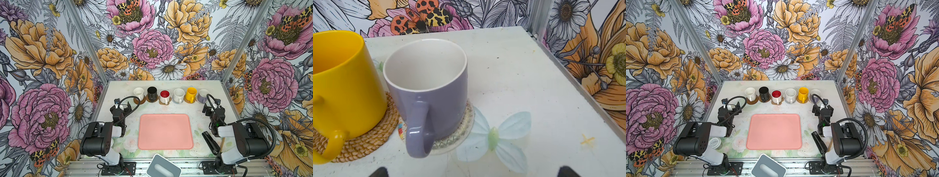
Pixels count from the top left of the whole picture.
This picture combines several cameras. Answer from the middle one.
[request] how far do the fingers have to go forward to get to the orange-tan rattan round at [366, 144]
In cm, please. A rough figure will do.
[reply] 9 cm.
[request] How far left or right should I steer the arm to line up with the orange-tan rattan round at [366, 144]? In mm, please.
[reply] 127 mm to the left.
